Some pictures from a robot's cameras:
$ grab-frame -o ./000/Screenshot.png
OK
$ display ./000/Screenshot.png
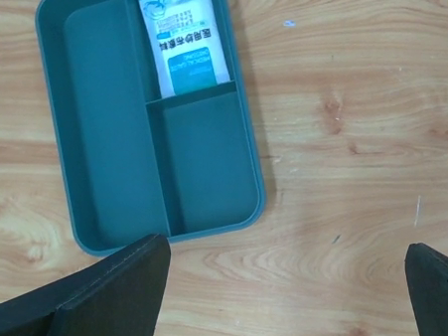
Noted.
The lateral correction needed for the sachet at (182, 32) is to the left.
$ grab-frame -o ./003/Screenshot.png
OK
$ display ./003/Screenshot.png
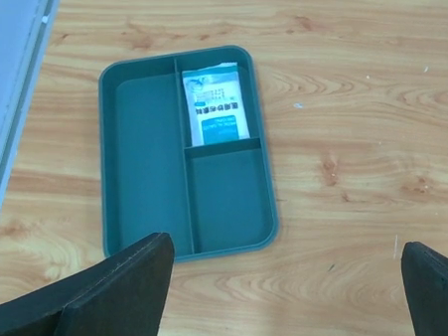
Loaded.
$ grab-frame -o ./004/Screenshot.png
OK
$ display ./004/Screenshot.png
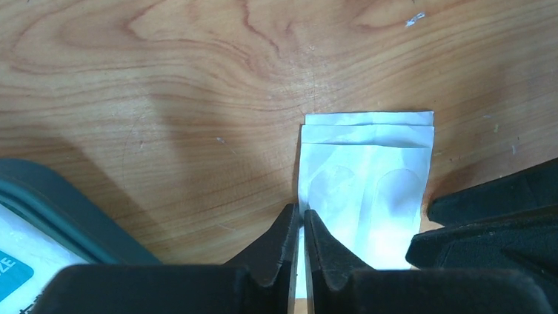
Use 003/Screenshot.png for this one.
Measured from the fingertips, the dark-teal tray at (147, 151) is 32.5 cm away.
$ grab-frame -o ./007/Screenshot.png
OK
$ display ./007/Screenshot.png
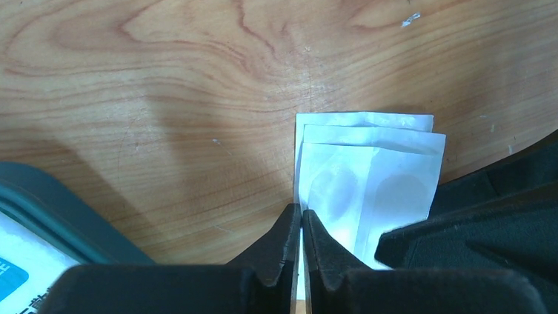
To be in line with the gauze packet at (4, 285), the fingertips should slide 10.3 cm to the left.
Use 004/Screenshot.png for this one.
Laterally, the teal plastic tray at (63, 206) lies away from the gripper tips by 7.7 cm to the left.
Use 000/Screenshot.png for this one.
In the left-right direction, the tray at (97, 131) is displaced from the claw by 16.3 cm to the left.
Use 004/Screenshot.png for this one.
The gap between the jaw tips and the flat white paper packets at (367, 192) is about 3.4 cm.
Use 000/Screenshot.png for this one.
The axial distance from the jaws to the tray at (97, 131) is 18.7 cm.
